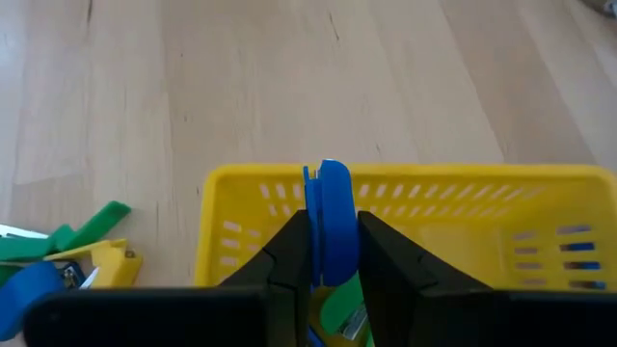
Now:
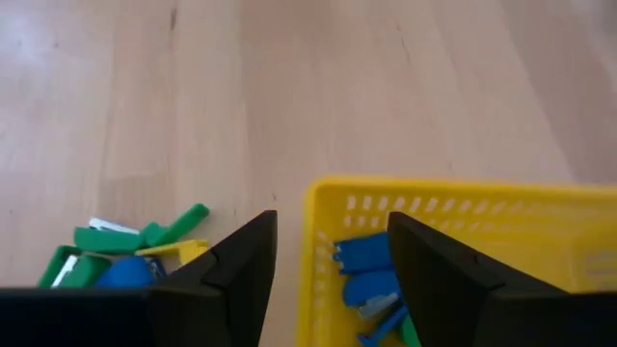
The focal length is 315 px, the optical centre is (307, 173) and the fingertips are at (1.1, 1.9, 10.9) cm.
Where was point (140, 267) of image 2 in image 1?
[48, 274]
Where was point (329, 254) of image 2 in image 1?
[249, 246]
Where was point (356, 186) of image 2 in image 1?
[264, 174]
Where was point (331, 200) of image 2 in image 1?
[240, 190]
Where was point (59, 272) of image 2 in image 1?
out of view
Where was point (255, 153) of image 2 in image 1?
[178, 147]
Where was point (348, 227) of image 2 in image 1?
[274, 217]
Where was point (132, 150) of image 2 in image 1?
[47, 151]
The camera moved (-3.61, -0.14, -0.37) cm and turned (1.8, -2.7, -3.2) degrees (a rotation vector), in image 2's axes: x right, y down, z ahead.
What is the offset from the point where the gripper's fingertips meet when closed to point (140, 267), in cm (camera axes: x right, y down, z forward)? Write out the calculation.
Match in image 1: (48, 274)
Lens distortion: small
Without the rotation = (48, 274) rotated by (-1.8, 2.7, 3.2) degrees = (64, 267)
Parallax in x = 64 - 140 = -76 px
Pixels from centre = 64 - 307 = -243 px
Depth = (focal length · move right - pixels from centre · move ahead) / parallax = (315 · (-3.61) - (-243) · (-0.37)) / (-76) = (-1137.15 - 89.91) / (-76) = -1227.06 / (-76) = 16.1 cm
Right of the camera = (x - centre x) · depth / focal length = (140 - 307) · 16.1 / 315 = -8.5 cm
Down from the camera = (y - centre y) · depth / focal length = (267 - 173) · 16.1 / 315 = 4.8 cm
Offset = (right, down, depth) - fingertips = (-8.5, 4.8, 16.1) - (1.1, 1.9, 10.9) = (-9.6, 2.9, 5.2) cm
Is that point where the fingertips would close? no
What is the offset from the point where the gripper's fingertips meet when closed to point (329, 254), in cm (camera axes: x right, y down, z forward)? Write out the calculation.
Match in image 1: (249, 246)
Lens distortion: small
Without the rotation = (249, 246) rotated by (-1.8, 2.7, 3.2) degrees = (260, 253)
Parallax in x = 260 - 329 = -69 px
Pixels from centre = 260 - 307 = -47 px
Depth = (focal length · move right - pixels from centre · move ahead) / parallax = (315 · (-3.61) - (-47) · (-0.37)) / (-69) = (-1137.15 - 17.39) / (-69) = -1154.54 / (-69) = 16.7 cm
Right of the camera = (x - centre x) · depth / focal length = (329 - 307) · 16.7 / 315 = 1.2 cm
Down from the camera = (y - centre y) · depth / focal length = (254 - 173) · 16.7 / 315 = 4.3 cm
Offset = (right, down, depth) - fingertips = (1.2, 4.3, 16.7) - (1.1, 1.9, 10.9) = (0.1, 2.4, 5.8) cm
Is that point where the fingertips would close? no
